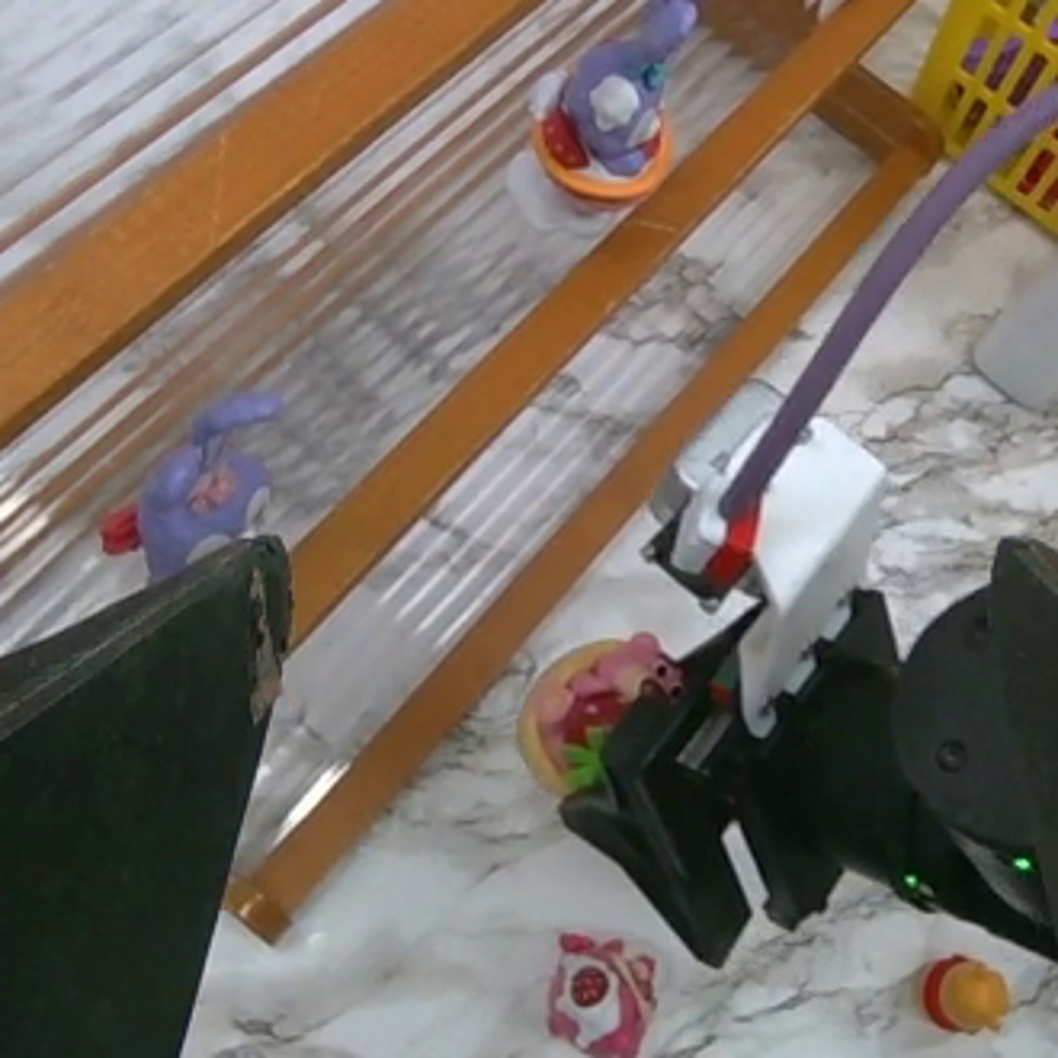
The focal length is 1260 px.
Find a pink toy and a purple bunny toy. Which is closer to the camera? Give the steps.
Pink toy: pixel (604, 998), depth ≈ 43.3 cm
Purple bunny toy: pixel (610, 94), depth ≈ 37.6 cm
Compare the depths: 37.6 < 43.3
Closer to the camera: purple bunny toy
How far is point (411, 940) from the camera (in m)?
0.475
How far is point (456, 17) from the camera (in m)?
0.295
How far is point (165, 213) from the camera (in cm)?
25.5
